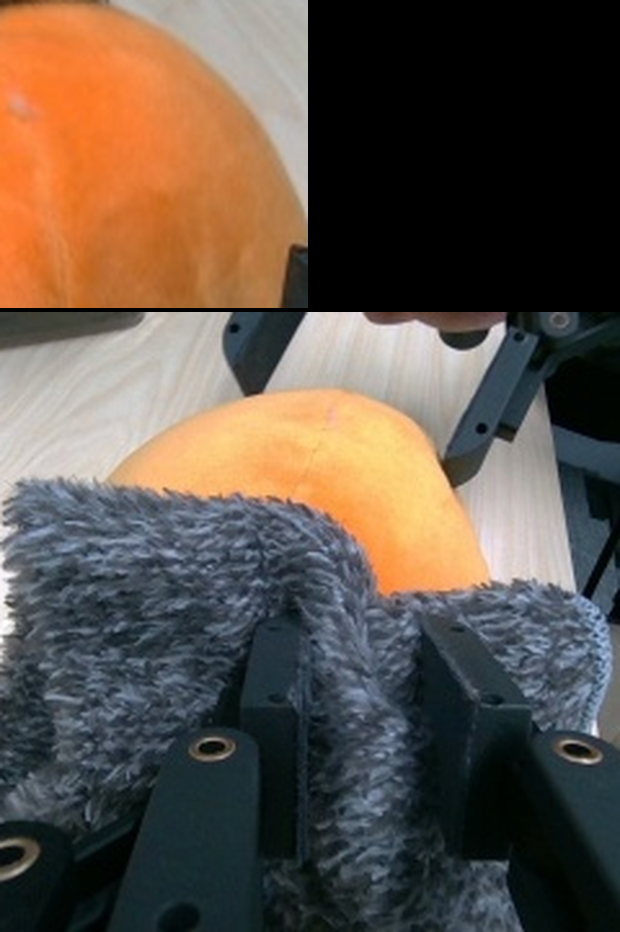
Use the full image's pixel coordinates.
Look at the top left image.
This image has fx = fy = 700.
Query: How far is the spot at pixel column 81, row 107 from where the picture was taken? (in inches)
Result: around 4.6in
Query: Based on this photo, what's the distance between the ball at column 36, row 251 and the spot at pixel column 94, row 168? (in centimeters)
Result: around 1.7cm
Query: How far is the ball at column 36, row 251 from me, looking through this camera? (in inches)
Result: around 4.0in
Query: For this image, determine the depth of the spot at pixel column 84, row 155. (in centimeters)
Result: around 11.2cm
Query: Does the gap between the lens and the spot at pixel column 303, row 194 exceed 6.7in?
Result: yes
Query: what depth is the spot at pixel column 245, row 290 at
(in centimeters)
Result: around 10.3cm
